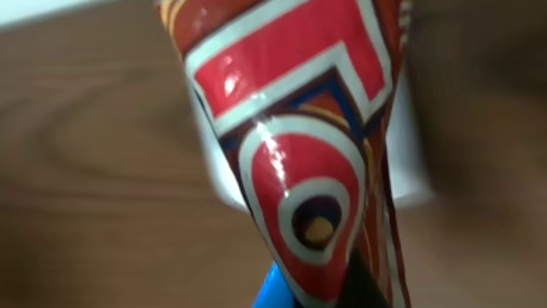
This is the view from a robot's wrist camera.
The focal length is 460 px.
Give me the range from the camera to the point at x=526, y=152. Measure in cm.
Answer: Roughly 22.1cm.
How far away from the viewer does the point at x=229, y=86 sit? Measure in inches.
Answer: Roughly 2.9in.
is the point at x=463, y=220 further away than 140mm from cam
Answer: Yes.
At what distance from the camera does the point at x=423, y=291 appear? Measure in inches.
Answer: Roughly 9.2in.
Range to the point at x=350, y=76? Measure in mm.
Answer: Roughly 74mm.
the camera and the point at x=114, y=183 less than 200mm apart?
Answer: No.
